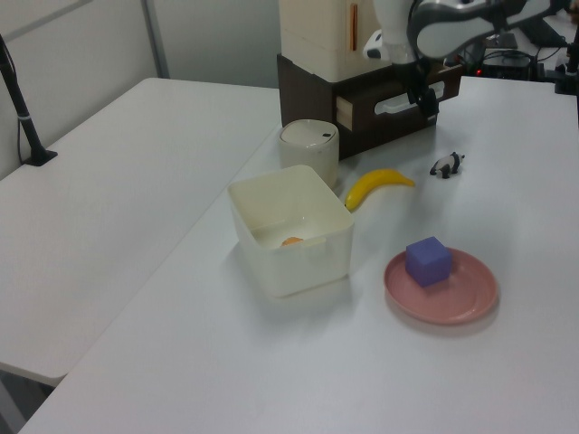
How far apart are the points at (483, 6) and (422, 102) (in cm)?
29.7
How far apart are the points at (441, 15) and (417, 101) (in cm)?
27.0
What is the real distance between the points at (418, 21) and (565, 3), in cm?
22.2
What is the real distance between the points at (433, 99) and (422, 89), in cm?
3.2
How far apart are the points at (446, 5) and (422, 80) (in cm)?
22.6
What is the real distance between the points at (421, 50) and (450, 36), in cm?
5.7
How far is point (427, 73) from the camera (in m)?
1.114
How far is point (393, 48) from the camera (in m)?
1.061
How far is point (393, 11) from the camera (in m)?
0.995
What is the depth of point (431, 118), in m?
1.169
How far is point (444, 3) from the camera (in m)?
0.909
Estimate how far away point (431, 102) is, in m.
1.120
